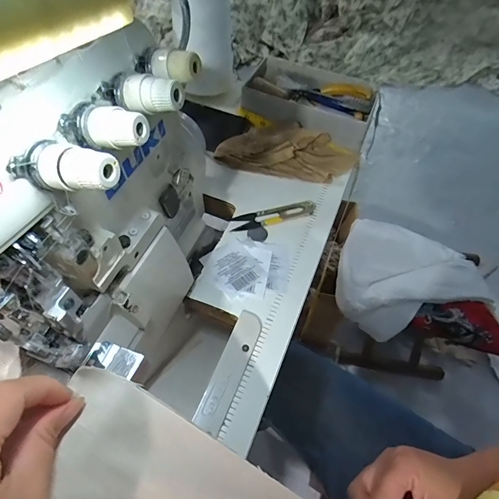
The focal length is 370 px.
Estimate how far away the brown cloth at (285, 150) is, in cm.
46.9
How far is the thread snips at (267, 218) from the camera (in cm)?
42.7
